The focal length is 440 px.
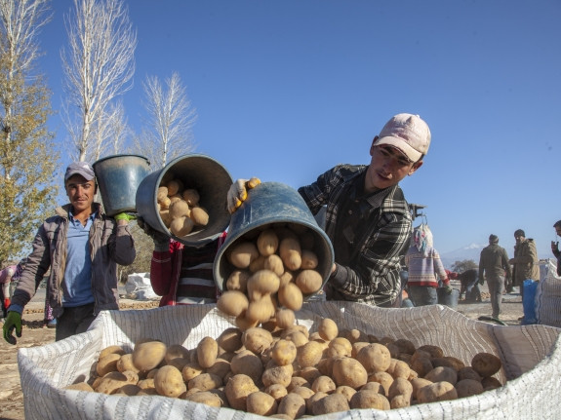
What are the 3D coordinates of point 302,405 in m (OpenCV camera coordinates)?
(0.07, 0.64, 1.44)

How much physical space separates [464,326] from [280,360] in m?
0.95

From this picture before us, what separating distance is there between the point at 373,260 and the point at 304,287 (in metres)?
0.68

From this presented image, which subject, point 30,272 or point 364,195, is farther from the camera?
point 30,272

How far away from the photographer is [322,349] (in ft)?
6.41

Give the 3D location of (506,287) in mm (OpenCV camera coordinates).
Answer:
(6954, 2399, 13572)

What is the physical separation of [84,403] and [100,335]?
93 cm

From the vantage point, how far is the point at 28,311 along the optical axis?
10.9m

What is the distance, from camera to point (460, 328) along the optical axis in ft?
6.92

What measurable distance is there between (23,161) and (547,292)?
1771 cm

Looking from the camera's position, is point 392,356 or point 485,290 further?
point 485,290

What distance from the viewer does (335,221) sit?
2729mm

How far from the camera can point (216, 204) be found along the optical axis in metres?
2.61

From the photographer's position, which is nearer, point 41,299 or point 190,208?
point 190,208

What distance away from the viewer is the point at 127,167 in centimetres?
291

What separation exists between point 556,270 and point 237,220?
267 inches

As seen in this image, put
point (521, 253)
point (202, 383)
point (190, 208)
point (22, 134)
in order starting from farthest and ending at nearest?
point (22, 134) → point (521, 253) → point (190, 208) → point (202, 383)

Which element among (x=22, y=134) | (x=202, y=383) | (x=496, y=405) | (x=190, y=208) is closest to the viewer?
(x=496, y=405)

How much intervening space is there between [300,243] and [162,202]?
0.77 metres

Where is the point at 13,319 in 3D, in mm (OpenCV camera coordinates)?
(-1800, 736, 3008)

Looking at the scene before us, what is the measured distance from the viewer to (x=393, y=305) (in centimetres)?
285

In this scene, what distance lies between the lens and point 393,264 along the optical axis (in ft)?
8.67

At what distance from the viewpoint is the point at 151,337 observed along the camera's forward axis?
7.51ft
